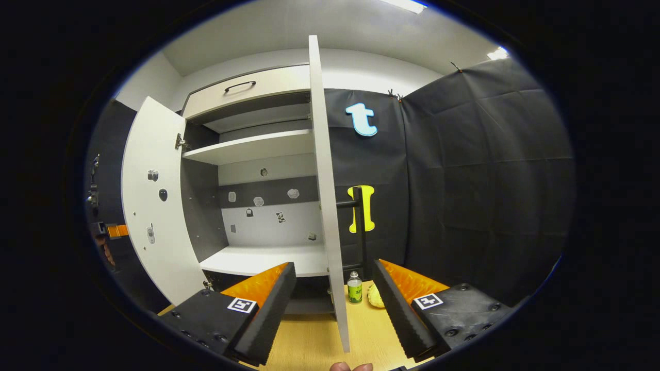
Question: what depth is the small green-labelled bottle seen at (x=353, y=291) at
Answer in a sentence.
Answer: The small green-labelled bottle seen at (x=353, y=291) has a depth from the camera of 58.6 cm.

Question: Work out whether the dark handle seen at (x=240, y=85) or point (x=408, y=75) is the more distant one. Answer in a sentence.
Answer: Between the dark handle seen at (x=240, y=85) and point (x=408, y=75), the one lying at greater depth is point (x=408, y=75).

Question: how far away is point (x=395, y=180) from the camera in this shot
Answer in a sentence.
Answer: The camera depth at point (x=395, y=180) is 96.1 cm.

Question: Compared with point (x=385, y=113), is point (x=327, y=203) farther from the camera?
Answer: No

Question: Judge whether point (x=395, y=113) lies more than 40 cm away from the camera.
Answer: Yes

